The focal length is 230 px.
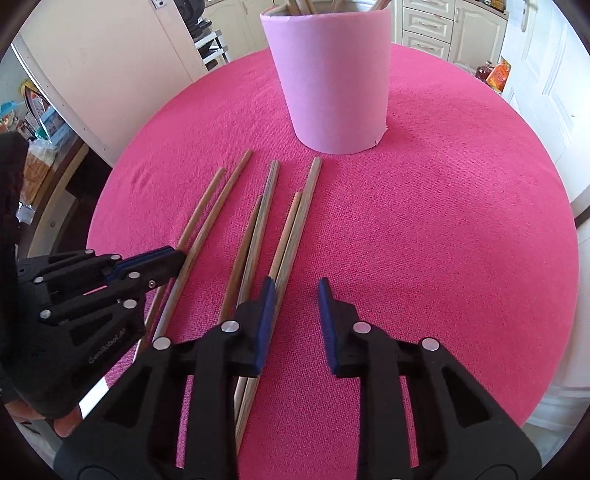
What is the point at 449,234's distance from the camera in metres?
0.126

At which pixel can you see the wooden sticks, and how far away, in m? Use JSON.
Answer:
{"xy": [291, 236], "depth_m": 0.142}

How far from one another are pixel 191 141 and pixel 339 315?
22.3cm

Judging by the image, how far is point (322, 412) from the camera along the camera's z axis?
0.098 metres

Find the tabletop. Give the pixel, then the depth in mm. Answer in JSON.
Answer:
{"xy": [442, 240], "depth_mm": 126}

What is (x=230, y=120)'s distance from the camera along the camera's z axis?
216 millimetres

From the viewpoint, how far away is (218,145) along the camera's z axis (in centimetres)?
20.1

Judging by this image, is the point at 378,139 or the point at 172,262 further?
the point at 378,139

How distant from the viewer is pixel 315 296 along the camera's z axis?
5.04 inches

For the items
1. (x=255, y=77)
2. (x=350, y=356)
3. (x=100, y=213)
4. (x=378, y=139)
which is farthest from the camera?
(x=255, y=77)

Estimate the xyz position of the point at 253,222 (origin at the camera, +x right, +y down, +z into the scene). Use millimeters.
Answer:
(-30, -5, 156)

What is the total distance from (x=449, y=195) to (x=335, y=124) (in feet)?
0.316

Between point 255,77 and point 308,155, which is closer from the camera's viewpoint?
point 308,155

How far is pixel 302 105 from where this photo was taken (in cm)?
14.0

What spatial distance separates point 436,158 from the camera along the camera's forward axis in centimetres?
15.1

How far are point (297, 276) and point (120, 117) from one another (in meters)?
0.426

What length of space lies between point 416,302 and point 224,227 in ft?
0.449

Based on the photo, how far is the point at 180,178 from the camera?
19.3cm

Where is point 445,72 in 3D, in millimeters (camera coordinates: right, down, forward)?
(201, -210, 202)
